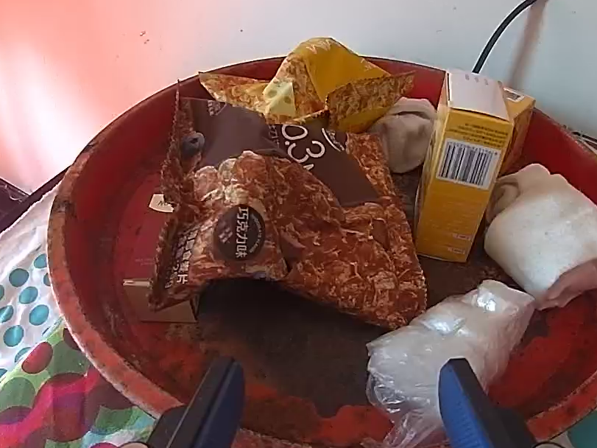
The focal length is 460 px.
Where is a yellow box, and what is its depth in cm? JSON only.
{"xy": [472, 129], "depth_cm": 18.3}
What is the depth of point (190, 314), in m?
0.192
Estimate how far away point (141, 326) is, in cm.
19.3
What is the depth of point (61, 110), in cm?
70.9
